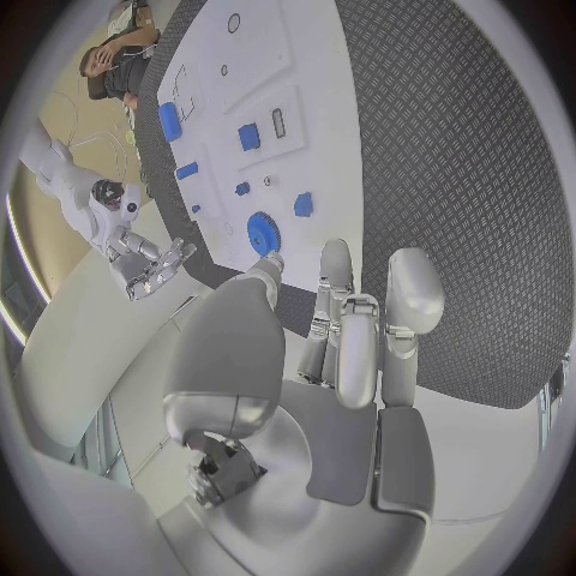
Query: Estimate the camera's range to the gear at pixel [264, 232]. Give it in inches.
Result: 8.4 inches
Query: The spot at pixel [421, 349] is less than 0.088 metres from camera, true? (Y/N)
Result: N
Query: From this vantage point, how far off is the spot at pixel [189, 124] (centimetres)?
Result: 19.4 centimetres
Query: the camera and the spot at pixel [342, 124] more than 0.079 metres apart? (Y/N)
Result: Y
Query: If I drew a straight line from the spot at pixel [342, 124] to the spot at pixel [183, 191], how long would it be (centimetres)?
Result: 33.4 centimetres
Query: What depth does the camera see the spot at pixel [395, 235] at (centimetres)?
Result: 13.9 centimetres
